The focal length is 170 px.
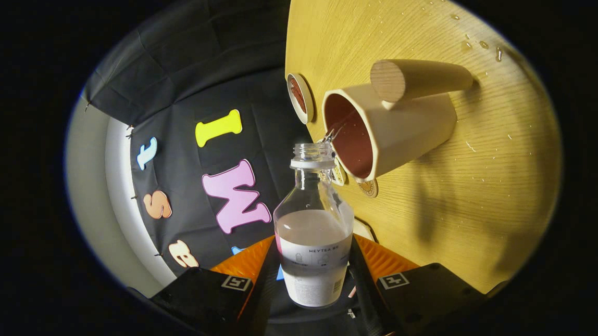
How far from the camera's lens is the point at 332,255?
0.331 feet

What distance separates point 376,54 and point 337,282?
0.288m

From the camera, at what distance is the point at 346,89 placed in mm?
87

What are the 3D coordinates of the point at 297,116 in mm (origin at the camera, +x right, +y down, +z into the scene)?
(-13, -295, 824)

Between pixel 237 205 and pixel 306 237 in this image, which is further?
pixel 237 205

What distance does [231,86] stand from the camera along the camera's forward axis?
2.863 feet

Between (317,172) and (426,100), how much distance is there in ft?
0.313

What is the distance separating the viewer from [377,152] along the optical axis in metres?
0.078

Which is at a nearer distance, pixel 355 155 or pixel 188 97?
pixel 355 155

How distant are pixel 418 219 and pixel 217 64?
1.147 meters

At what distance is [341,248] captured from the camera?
0.340 ft

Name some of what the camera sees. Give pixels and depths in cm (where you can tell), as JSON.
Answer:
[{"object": "wooden table", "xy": [447, 192], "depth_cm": 12.8}, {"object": "beige cup", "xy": [390, 129], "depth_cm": 7.6}, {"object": "round patterned disc", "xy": [368, 188], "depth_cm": 32.6}, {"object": "small round coaster", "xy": [300, 97]}]

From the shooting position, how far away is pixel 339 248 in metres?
0.102

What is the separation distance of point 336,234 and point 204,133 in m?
0.947

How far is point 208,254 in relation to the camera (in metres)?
0.745

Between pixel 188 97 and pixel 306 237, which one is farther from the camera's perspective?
pixel 188 97

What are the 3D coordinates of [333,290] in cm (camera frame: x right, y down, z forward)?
(2.6, 12.7, 11.3)

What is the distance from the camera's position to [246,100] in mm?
850
